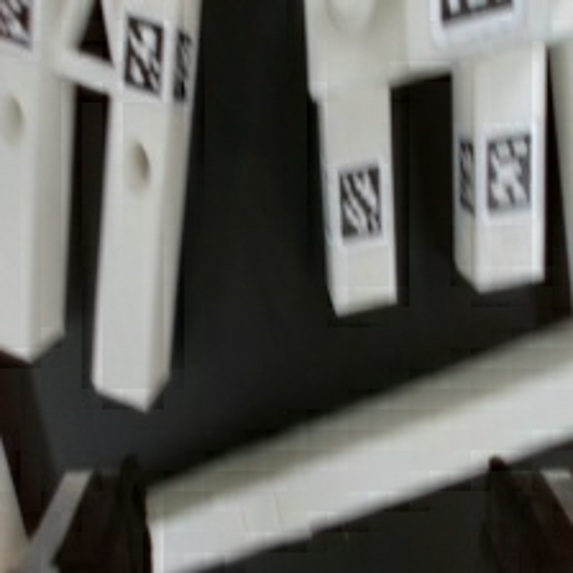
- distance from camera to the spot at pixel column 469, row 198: 19.9 centimetres
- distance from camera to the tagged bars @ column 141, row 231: 21.4 centimetres
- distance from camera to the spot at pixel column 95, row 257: 24.9 centimetres
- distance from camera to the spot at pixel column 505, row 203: 18.9 centimetres
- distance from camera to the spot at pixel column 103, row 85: 21.5 centimetres
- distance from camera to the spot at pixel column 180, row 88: 21.3 centimetres
